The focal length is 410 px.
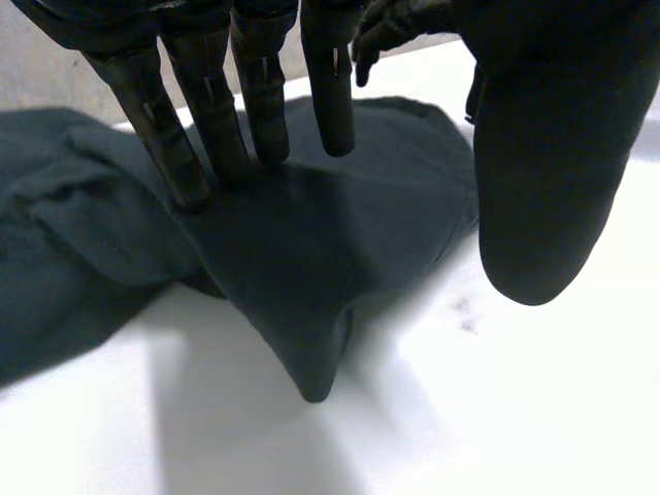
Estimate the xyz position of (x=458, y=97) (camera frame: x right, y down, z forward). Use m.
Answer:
(0.157, -0.189, 0.495)

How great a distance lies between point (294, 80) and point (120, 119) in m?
0.31

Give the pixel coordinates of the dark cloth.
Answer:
(309,258)

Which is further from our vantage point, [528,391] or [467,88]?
[467,88]

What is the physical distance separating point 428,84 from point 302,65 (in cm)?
30.1

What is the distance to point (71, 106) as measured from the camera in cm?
64.2

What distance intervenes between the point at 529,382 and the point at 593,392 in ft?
0.09

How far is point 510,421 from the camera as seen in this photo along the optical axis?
177 mm

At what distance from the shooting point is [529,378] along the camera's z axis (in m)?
0.19

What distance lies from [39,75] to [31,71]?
10 mm

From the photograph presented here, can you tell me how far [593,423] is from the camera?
175 mm

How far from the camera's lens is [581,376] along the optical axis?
0.625 ft

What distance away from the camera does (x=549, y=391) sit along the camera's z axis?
0.612 feet

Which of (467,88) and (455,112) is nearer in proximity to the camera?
(455,112)

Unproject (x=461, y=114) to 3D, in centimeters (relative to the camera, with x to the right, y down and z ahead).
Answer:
(14.3, -14.9, 44.1)

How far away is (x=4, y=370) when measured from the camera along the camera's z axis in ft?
0.68

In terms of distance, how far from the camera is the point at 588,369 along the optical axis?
0.19m
